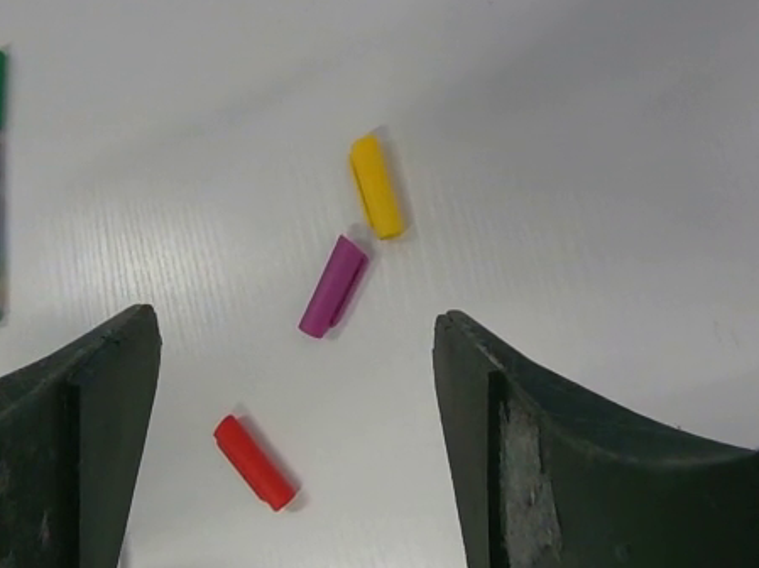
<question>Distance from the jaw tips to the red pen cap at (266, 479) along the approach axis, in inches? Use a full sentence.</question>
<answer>Ignoring sideways offset, the red pen cap at (266, 479) is ahead of the fingertips along the gripper's axis by 0.5 in.</answer>
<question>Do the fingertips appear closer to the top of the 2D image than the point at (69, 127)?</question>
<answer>No.</answer>
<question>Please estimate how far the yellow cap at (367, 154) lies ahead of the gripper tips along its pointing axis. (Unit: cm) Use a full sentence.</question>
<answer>The fingertips would draw even with the yellow cap at (367, 154) after a forward move of 11.5 cm.</answer>
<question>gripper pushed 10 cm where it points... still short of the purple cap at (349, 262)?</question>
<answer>No.</answer>
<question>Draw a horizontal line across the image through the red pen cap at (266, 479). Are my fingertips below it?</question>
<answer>No.</answer>
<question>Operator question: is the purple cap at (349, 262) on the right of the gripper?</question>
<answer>Yes.</answer>
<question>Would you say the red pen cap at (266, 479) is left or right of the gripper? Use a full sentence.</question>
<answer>To grasp the red pen cap at (266, 479), the jaws have to slide left.</answer>
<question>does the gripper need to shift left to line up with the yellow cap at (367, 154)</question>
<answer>No.</answer>
